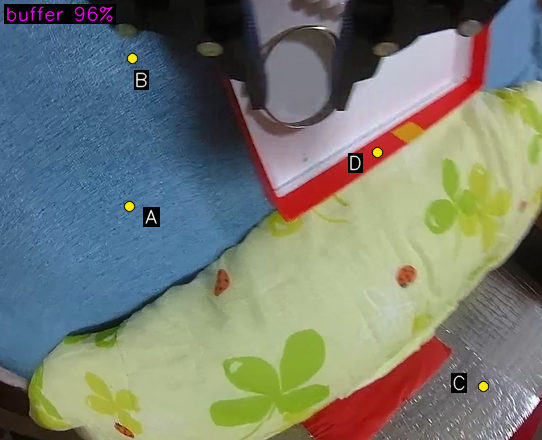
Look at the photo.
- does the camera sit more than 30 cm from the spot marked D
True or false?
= false
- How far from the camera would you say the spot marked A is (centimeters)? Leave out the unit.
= 16
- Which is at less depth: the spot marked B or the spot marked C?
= spot marked B
